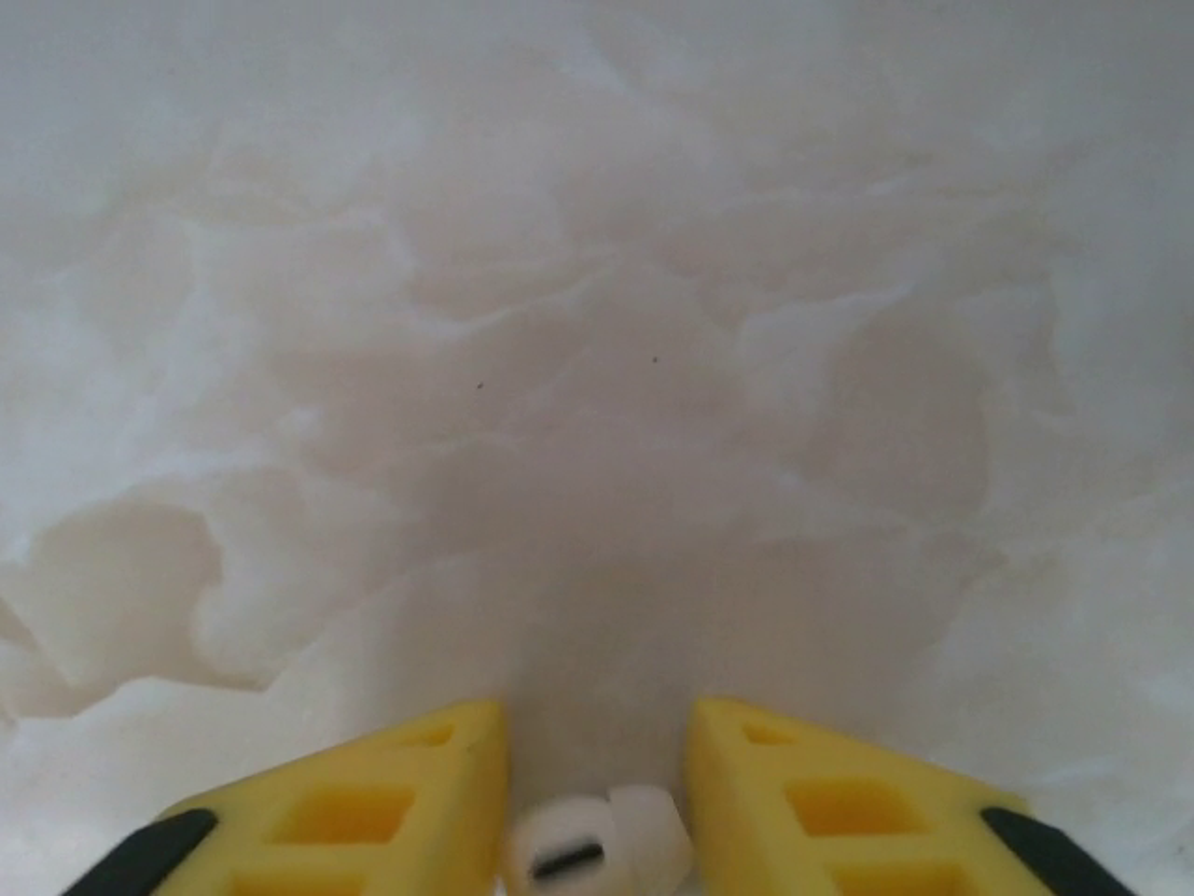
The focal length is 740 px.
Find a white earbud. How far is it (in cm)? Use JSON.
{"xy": [624, 844], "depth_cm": 8.9}
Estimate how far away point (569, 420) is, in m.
0.090
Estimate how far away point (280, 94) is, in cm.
8.9
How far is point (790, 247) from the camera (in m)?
0.087
